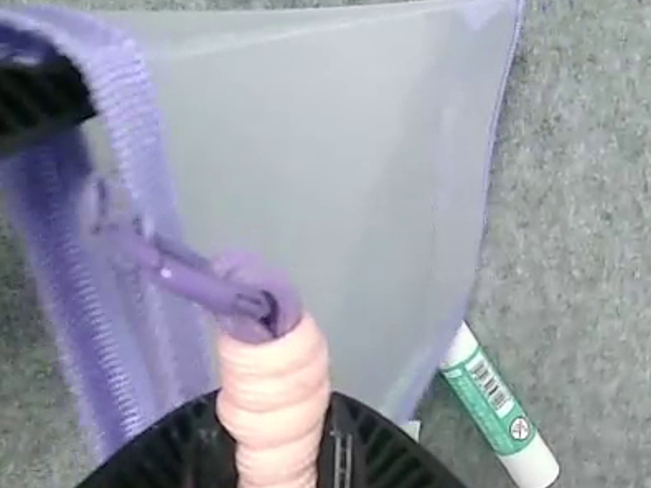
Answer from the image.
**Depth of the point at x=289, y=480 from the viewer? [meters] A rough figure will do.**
0.12 meters

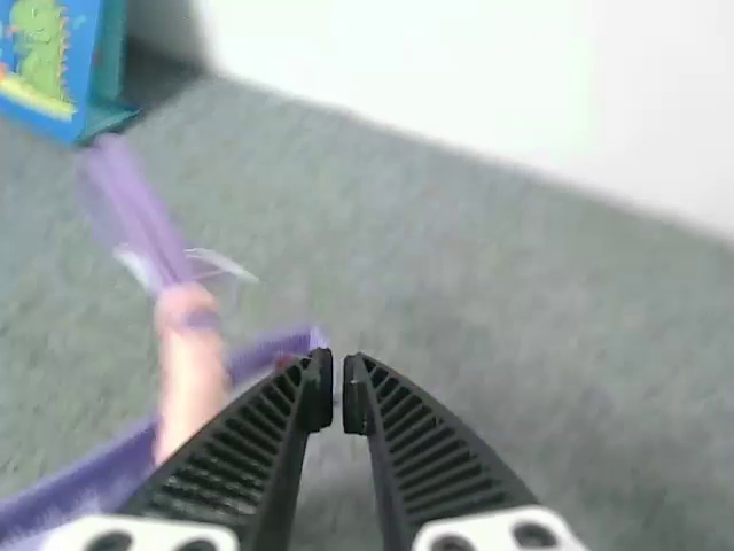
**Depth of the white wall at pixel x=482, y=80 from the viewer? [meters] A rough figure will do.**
0.41 meters

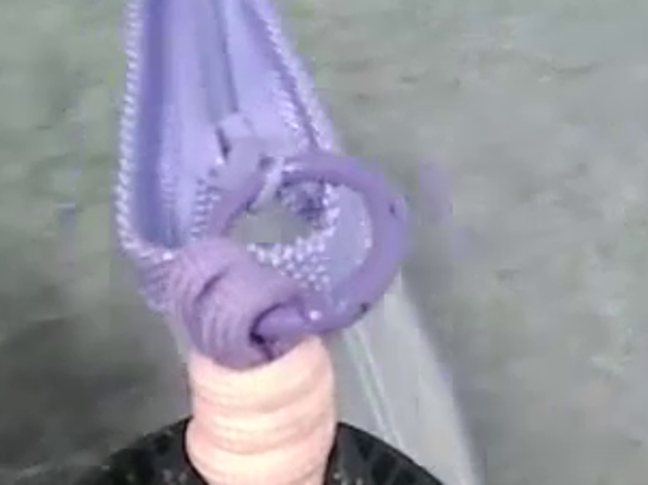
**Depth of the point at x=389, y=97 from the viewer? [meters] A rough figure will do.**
0.35 meters

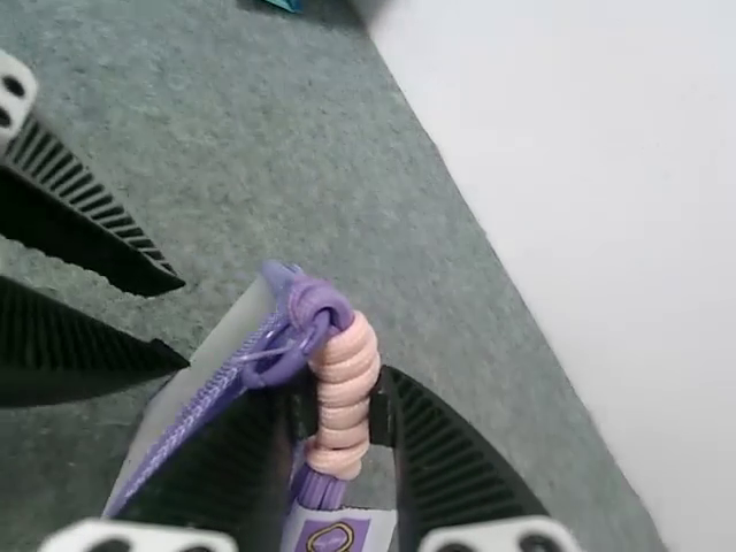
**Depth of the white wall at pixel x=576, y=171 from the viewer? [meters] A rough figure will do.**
0.45 meters

